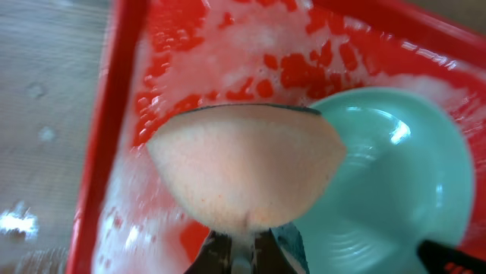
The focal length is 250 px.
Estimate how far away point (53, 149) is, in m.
0.153
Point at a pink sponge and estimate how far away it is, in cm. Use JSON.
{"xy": [248, 158], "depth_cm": 7.7}
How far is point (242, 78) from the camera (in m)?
0.157
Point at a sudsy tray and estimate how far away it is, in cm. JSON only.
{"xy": [200, 52], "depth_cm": 15.0}
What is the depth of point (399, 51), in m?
0.171
